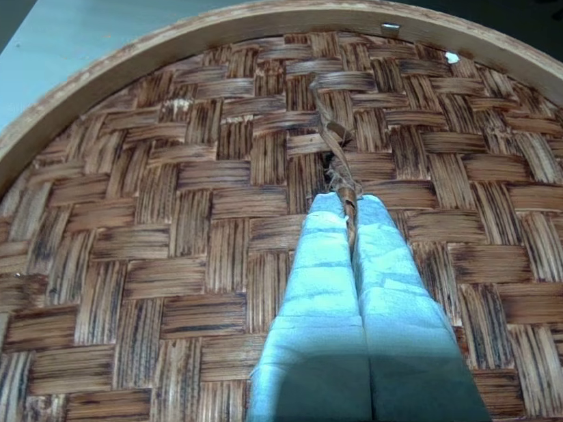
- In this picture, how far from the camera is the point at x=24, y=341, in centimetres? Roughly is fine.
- That's 14cm.
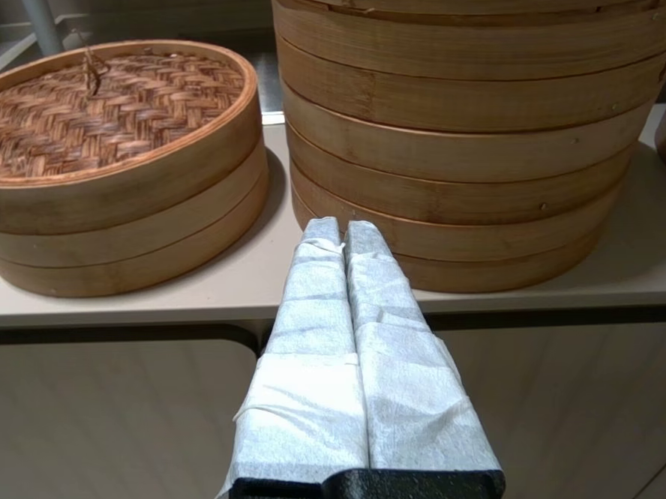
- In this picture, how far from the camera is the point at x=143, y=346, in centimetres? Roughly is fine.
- That's 39cm.
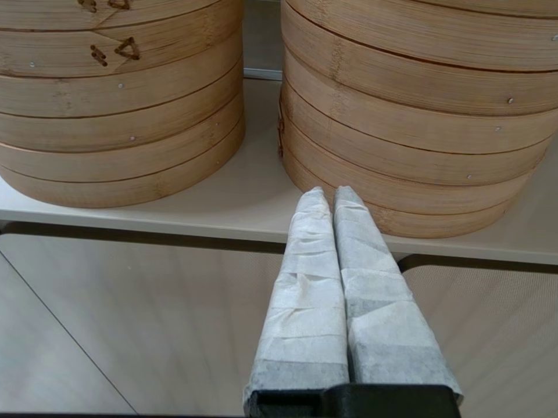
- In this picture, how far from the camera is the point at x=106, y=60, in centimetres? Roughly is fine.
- That's 26cm.
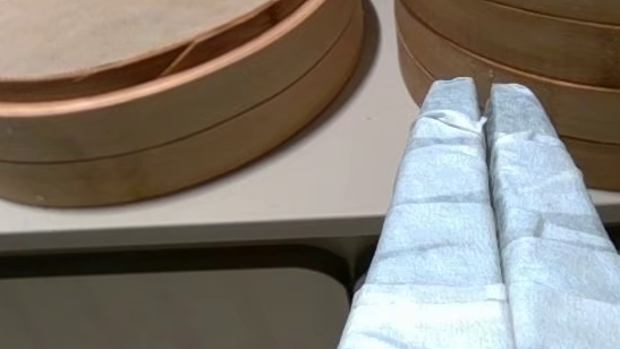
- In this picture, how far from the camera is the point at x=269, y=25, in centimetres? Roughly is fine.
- That's 38cm.
